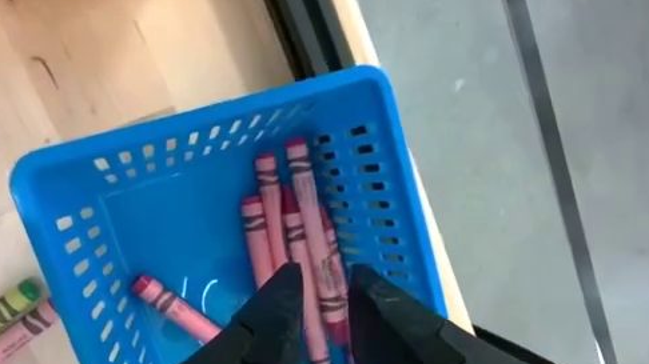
Tell me how far the end effector's fingertips are from the blue bin at (135, 231). A rough figure will do.

Around 0.09 m.

